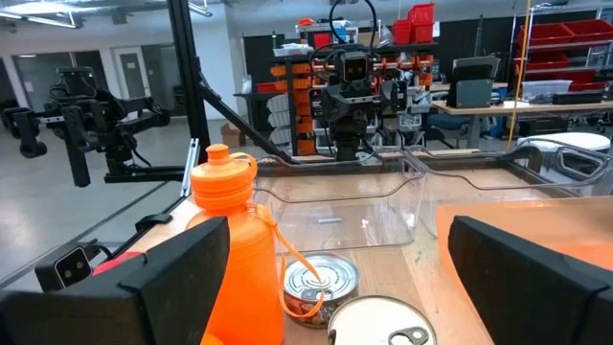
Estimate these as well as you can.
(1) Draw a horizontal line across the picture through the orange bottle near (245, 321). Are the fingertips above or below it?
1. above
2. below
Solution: 1.
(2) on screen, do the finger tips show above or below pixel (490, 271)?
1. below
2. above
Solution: 2.
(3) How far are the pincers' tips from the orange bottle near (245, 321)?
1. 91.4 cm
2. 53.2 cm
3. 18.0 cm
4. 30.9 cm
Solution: 3.
